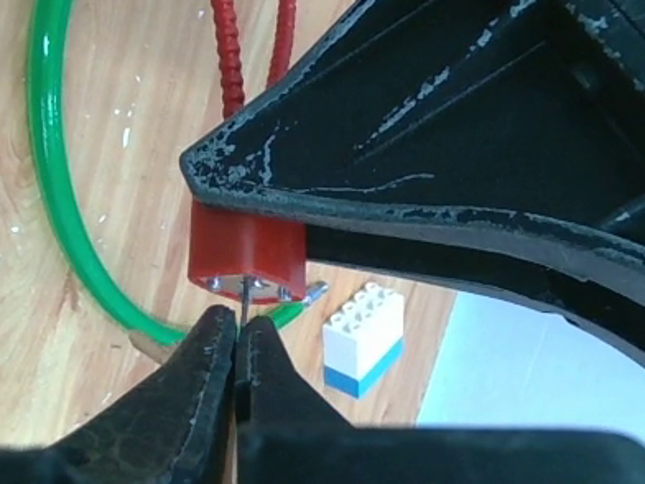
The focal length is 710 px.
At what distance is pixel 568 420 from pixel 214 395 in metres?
0.67

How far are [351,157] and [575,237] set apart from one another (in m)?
0.05

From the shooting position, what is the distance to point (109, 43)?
11.45 inches

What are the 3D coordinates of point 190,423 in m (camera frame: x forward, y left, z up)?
(0.086, 0.016, -0.022)

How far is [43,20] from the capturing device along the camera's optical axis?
9.99 inches

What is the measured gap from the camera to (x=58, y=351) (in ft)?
1.03

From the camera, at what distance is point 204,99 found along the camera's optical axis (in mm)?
350

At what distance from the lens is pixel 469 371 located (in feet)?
2.46

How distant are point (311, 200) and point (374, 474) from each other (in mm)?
106

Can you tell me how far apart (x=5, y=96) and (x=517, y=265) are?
0.651 feet

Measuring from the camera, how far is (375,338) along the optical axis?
530 millimetres

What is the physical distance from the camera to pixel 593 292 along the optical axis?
0.16m

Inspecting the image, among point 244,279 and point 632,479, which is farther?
point 244,279

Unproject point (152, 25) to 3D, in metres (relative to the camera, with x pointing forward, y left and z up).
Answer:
(0.308, 0.076, 0.096)

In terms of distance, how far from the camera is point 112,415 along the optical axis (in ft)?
0.29

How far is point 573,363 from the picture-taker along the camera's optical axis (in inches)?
27.68

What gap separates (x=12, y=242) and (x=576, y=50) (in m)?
0.23

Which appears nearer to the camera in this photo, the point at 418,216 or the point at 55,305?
the point at 418,216

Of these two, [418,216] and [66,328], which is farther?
[66,328]

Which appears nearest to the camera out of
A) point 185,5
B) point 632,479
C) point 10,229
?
point 632,479

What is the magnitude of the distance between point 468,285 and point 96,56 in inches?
7.73

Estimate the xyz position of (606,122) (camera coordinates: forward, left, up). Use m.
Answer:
(0.123, -0.048, 0.020)

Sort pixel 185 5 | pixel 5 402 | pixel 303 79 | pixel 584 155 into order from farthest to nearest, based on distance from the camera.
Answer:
pixel 185 5, pixel 5 402, pixel 303 79, pixel 584 155
